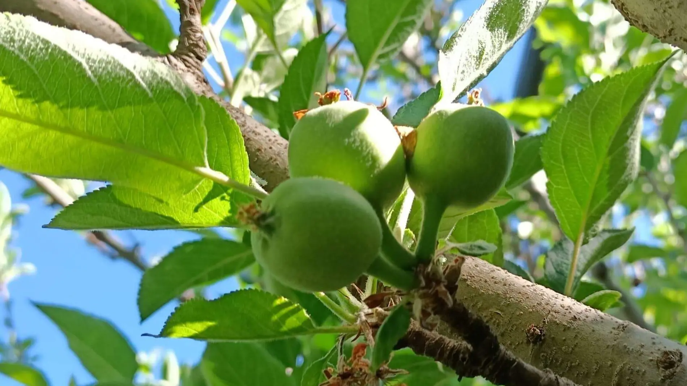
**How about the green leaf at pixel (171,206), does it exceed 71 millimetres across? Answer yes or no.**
no

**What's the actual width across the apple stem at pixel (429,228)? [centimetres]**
roughly 0.4 centimetres

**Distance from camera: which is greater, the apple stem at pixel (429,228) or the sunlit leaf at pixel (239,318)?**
the sunlit leaf

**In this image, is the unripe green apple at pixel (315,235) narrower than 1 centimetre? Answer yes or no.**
no

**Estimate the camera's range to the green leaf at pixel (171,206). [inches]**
roughly 8.4 inches

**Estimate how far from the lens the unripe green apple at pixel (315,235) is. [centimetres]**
roughly 17.8 centimetres

